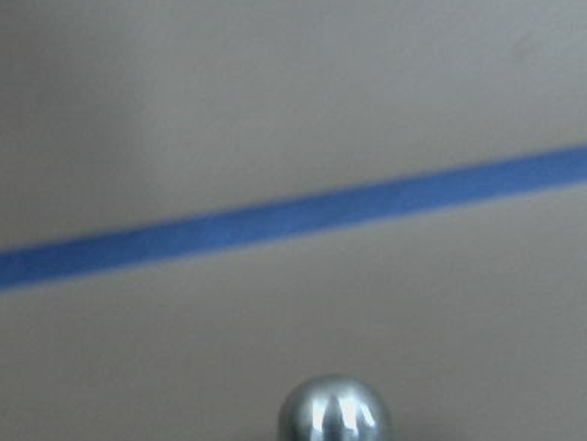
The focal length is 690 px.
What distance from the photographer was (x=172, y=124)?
16.9 centimetres

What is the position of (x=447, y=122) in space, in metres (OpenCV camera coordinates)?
(0.038, -0.024, 0.172)

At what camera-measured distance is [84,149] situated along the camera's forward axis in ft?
0.55

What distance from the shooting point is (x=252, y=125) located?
0.17 meters

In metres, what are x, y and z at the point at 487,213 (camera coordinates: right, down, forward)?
(0.048, -0.002, 0.171)

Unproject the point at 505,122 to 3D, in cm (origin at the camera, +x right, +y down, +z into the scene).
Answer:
(5.2, -2.4, 17.2)

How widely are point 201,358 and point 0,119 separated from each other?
75mm

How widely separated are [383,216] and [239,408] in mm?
58

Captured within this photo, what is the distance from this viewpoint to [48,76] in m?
0.17

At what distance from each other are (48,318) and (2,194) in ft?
0.10

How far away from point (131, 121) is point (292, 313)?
0.199 feet

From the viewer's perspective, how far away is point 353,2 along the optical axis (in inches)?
6.75

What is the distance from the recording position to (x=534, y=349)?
0.17 meters

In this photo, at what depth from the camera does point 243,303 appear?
0.17 meters

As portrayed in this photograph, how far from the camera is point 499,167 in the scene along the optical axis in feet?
0.56

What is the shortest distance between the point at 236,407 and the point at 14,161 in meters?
0.08

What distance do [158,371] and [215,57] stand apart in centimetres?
7.7

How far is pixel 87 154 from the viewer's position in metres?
0.17
